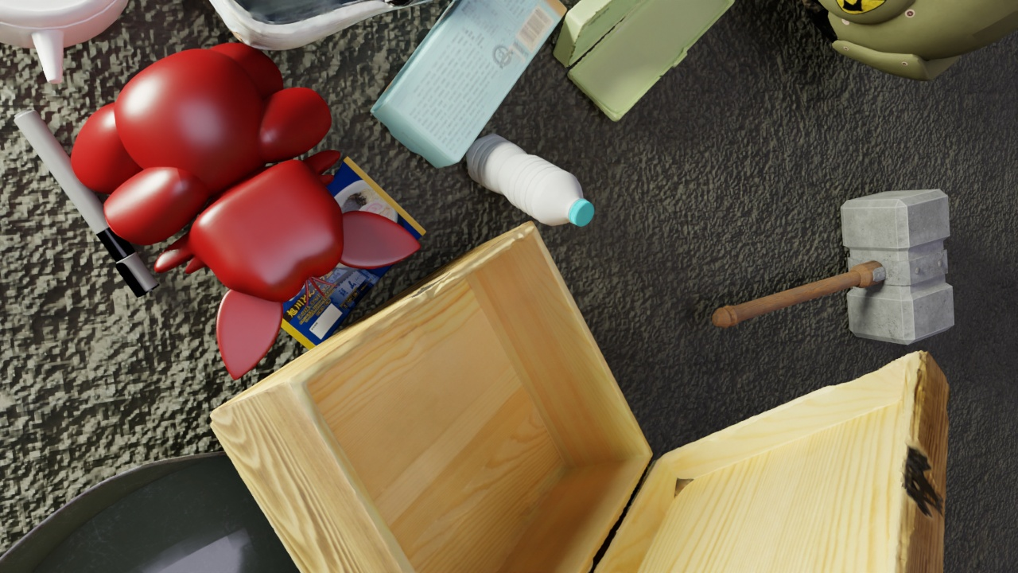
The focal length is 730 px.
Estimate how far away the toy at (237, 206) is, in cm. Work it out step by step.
Endpoints: (94, 111), (266, 354)
Actual size ≈ 20.1 cm
Size in pixels = √((266 − 94)² + (354 − 111)²) = 298 px
Depth = focal length × actual size / size in pixels = 730 × 20.1 / 298 = 49.2 cm
